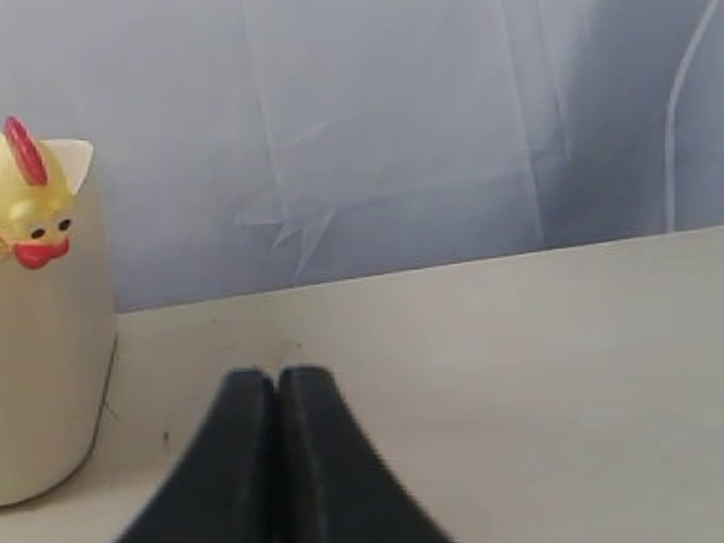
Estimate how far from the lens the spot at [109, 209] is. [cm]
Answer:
81.7 centimetres
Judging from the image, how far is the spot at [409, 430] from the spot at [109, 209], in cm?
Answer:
40.1 centimetres
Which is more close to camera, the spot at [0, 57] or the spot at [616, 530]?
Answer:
the spot at [616, 530]
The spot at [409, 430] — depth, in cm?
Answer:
53.8 centimetres
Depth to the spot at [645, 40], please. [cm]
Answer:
79.0 centimetres
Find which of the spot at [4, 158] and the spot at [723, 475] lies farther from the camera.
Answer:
the spot at [723, 475]
